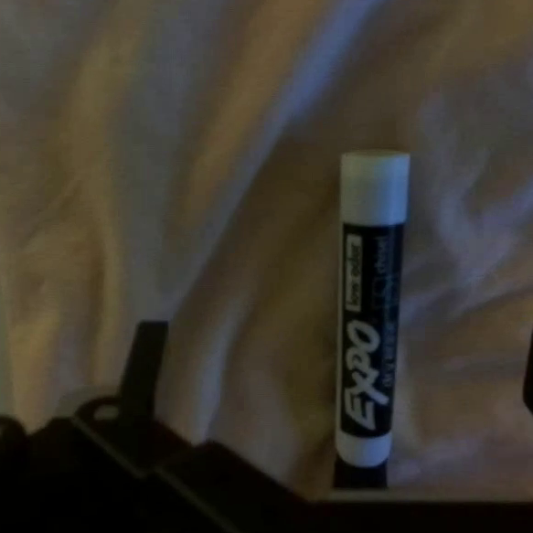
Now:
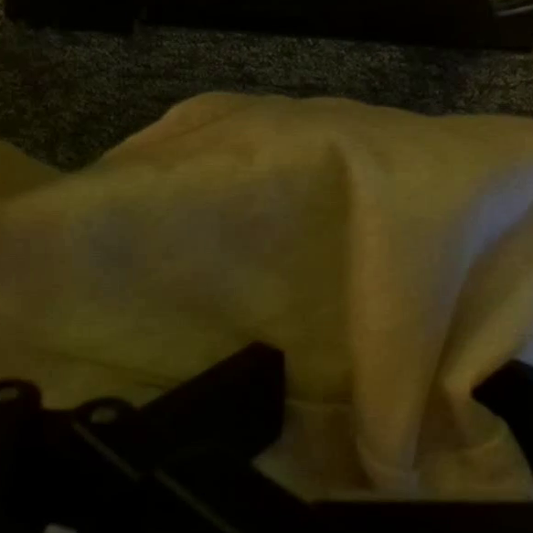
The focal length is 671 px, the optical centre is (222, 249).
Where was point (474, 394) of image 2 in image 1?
moved
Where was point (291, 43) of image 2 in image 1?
out of view
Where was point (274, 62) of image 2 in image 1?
out of view
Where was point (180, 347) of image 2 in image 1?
moved
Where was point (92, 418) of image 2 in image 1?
on the gripper
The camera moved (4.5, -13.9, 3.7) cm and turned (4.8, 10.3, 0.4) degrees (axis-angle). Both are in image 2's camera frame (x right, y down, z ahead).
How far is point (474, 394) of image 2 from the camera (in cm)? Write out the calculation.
Match in image 1: it moved, so can't triangulate
Estimated depth ≈ 14.1 cm
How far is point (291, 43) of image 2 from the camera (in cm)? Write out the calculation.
Match in image 1: out of view, so can't triangulate
Estimated depth ≈ 82.9 cm
